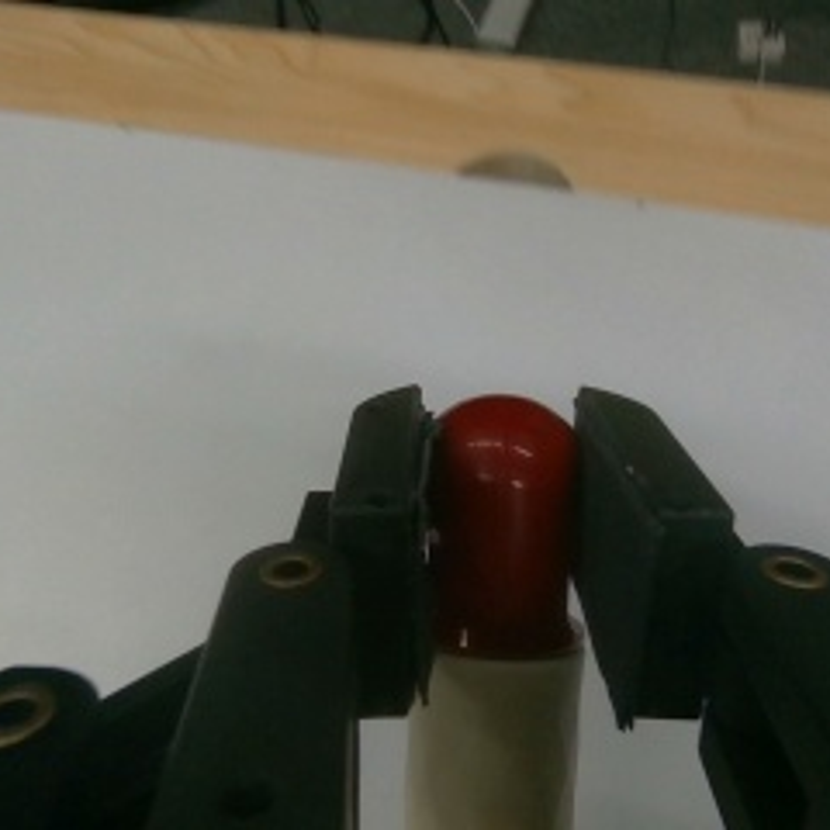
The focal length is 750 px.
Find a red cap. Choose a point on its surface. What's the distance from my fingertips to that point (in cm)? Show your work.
Where the fingertips would meet: at (483, 458), depth: about 11.2 cm
Red cap: at (503, 444), depth: about 9.0 cm
Forward = object depth - fingertip depth = 9.0 - 11.2 = -2.2 cm
Right of the fingertips: about 0.1 cm
Down from the fingertips: about -0.3 cm
Total distance = sqrt(forward^2 + right^2 + down^2) = sqrt((-2.2)^2 + 0.1^2 + (-0.3)^2) = 2.2 cm
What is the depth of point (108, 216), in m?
0.27
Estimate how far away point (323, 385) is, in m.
0.23
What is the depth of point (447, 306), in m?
0.24
